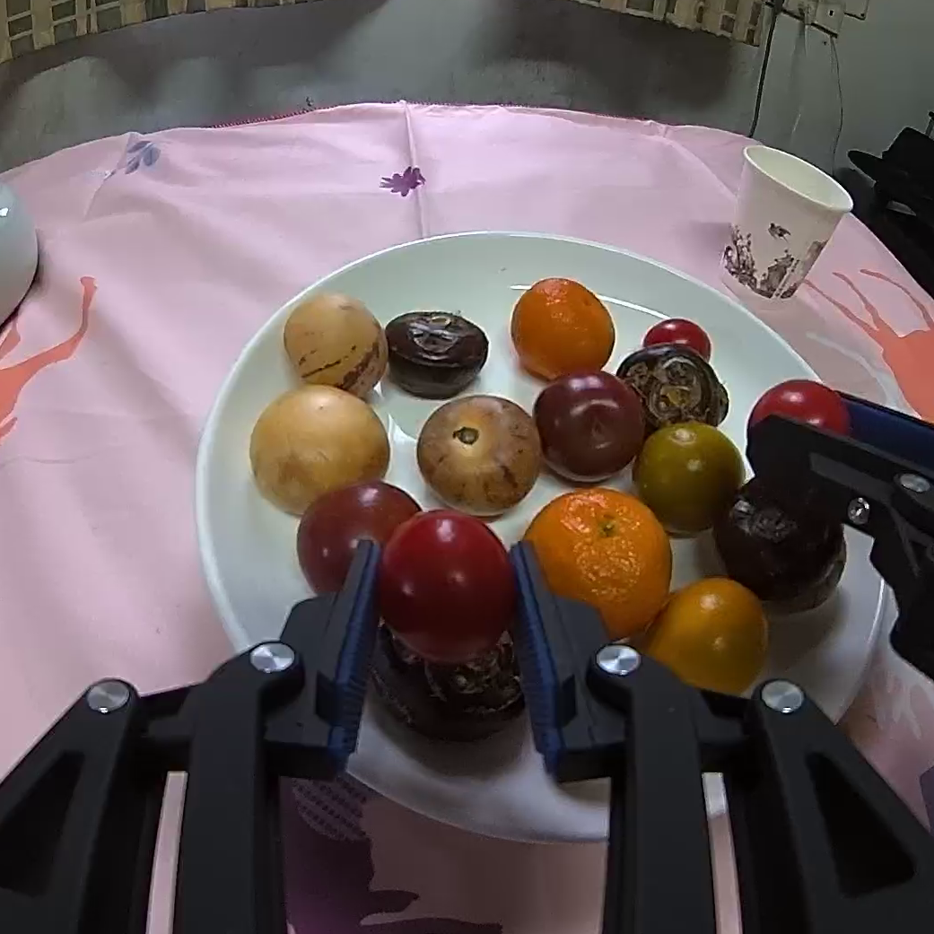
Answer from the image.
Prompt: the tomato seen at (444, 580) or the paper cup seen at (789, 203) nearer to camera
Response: tomato

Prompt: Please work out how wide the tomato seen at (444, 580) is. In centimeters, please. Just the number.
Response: 2.7

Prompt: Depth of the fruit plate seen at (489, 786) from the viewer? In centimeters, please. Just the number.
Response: 11.5

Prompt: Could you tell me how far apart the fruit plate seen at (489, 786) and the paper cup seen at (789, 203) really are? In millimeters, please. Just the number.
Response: 294

